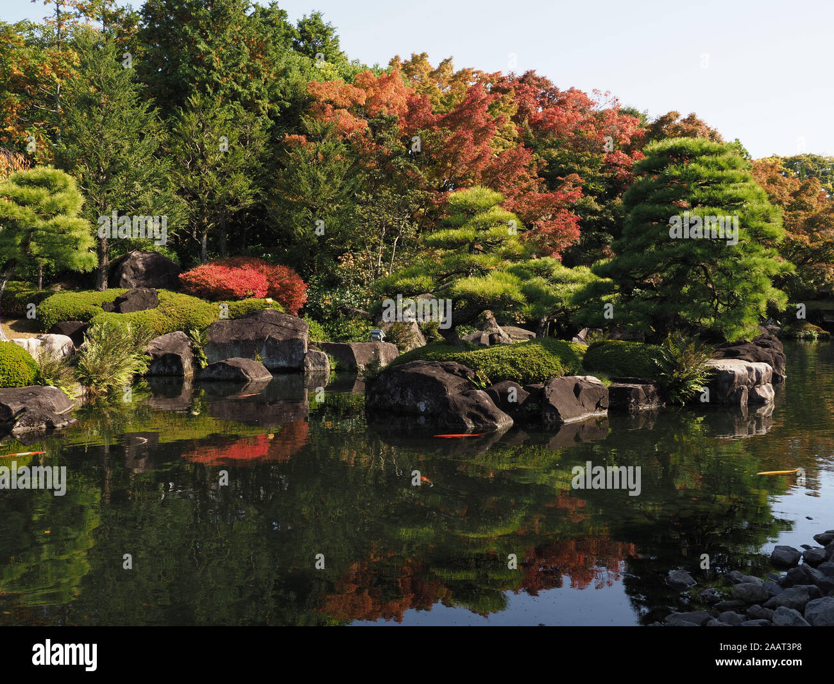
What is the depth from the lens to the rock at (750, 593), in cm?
468.8
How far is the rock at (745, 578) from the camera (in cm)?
498.4
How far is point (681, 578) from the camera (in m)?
5.039
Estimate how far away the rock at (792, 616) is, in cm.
427.3
